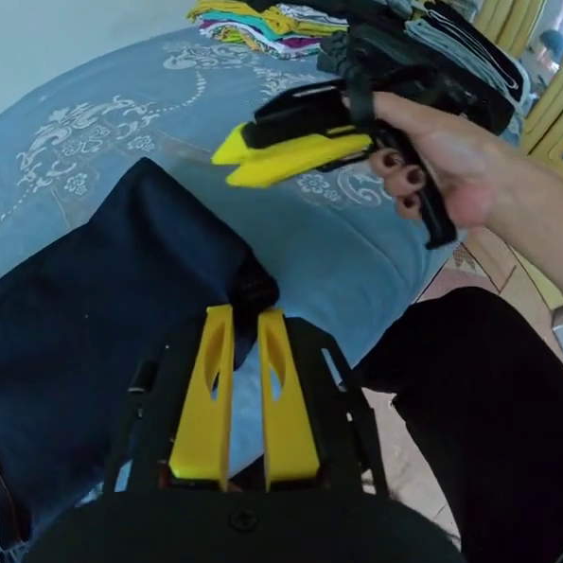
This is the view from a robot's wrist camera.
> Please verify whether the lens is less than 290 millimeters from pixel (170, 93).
no
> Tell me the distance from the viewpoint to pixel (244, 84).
Looks like 626 millimeters.
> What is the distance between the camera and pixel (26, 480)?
I'd estimate 172 millimeters.
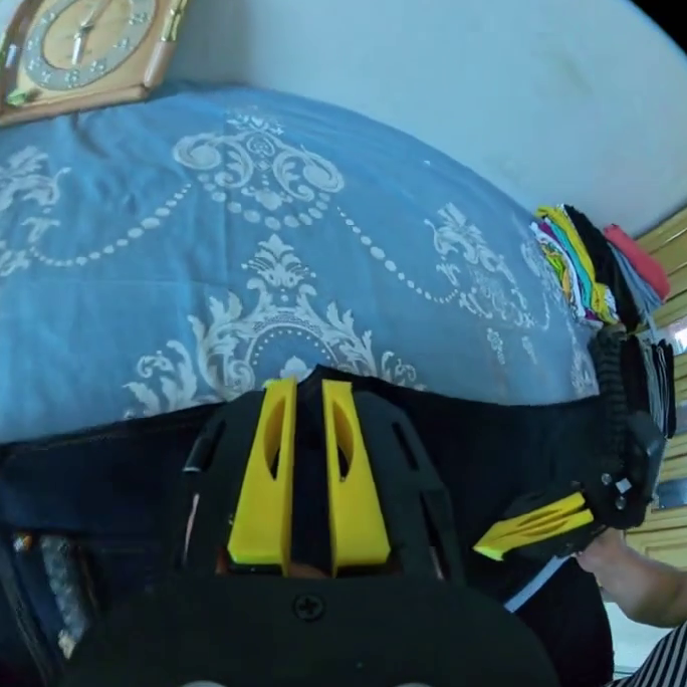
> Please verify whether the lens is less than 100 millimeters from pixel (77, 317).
no
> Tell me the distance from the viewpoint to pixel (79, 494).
Looks like 148 millimeters.
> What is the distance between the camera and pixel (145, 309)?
I'd estimate 306 millimeters.
